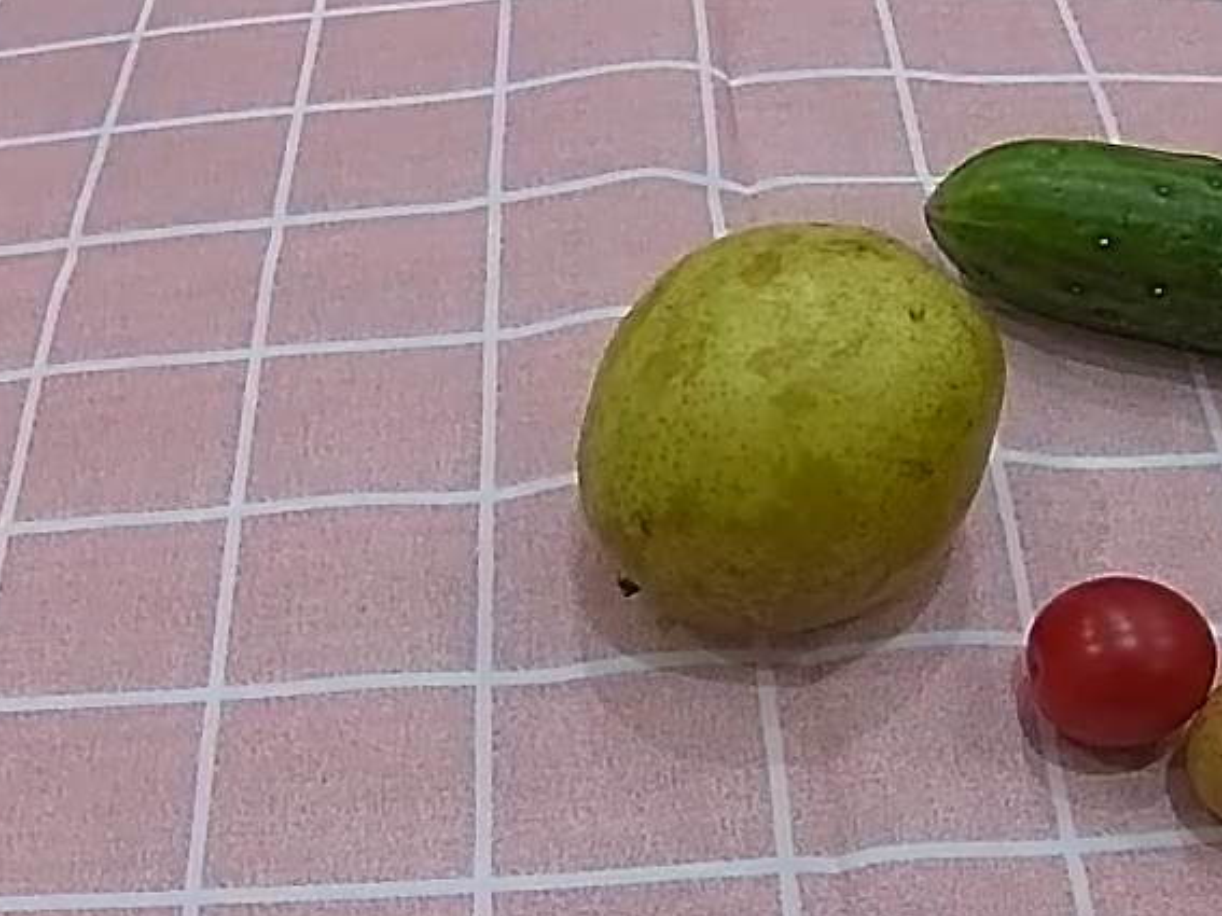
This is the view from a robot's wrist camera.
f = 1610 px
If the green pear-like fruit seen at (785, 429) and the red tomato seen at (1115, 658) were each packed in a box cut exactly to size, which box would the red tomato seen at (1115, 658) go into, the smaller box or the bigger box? the smaller box
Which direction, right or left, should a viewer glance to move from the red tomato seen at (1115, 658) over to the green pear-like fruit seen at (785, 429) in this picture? left
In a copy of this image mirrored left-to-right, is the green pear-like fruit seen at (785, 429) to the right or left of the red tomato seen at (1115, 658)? right
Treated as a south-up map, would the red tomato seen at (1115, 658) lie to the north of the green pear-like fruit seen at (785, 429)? yes
